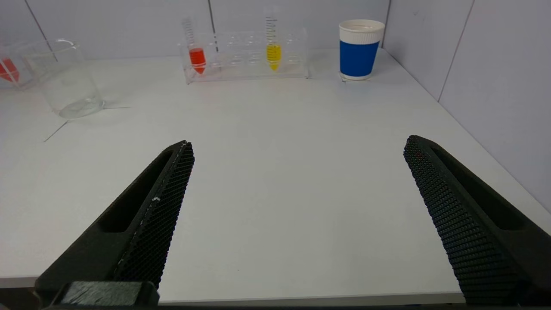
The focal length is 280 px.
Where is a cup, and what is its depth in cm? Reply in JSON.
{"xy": [360, 31], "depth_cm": 45.8}
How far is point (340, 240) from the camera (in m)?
0.249
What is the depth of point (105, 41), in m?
0.660
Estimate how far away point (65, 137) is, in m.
0.403
